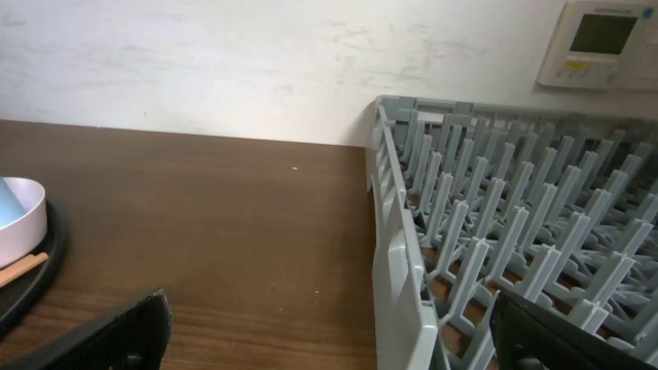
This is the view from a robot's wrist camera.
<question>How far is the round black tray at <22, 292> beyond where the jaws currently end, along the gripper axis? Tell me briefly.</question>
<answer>I'd say 0.15 metres.</answer>
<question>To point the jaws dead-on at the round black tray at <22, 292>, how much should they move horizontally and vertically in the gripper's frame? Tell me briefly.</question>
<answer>Go 0.27 metres left and 0.14 metres down.</answer>
